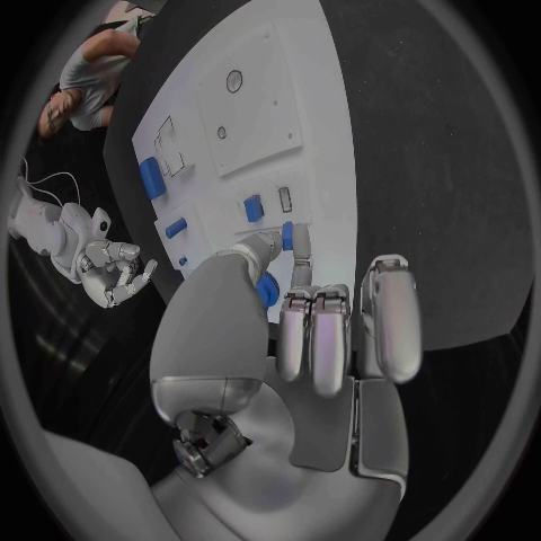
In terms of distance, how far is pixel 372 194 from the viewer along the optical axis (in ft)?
0.438

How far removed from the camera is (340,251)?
173mm

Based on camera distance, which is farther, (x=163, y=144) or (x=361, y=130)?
(x=163, y=144)

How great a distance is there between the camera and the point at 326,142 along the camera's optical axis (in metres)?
0.124

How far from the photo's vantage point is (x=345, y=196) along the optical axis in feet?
0.466

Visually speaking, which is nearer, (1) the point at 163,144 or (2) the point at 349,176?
(2) the point at 349,176

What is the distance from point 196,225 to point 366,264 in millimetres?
249

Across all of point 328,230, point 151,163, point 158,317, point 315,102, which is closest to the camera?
point 315,102

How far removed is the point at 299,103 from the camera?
11.3 cm

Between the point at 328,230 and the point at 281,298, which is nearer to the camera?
the point at 328,230

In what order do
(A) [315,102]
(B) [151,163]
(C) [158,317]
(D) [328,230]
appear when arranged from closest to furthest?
(A) [315,102], (D) [328,230], (B) [151,163], (C) [158,317]

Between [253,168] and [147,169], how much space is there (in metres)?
0.196

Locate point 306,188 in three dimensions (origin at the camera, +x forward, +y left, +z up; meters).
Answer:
(0.147, -0.033, 0.066)

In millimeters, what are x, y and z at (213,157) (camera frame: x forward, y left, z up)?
(163, 74, 111)

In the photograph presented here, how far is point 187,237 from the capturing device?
9.57 inches

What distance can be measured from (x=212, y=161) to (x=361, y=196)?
0.183 metres

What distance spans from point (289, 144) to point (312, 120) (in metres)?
0.031

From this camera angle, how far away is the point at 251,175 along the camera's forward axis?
0.167 metres

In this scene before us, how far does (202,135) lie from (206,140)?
0.033 feet

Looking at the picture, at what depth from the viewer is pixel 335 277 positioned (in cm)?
19.3

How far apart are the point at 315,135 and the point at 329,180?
1.54 inches

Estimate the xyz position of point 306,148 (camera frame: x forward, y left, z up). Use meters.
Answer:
(0.134, -0.032, 0.097)

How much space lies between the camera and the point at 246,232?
8.25 inches
